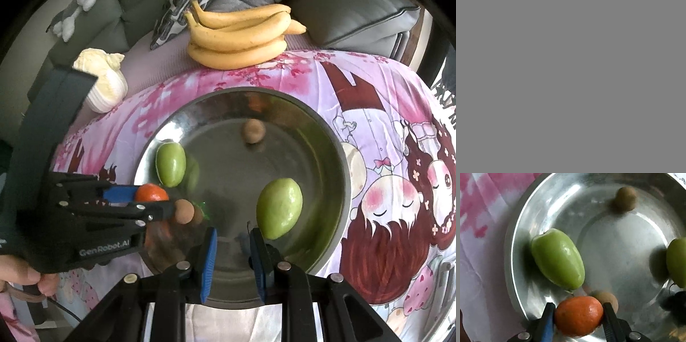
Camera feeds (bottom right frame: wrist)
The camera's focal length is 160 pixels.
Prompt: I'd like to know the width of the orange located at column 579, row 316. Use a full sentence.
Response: The width of the orange located at column 579, row 316 is 34 millimeters.

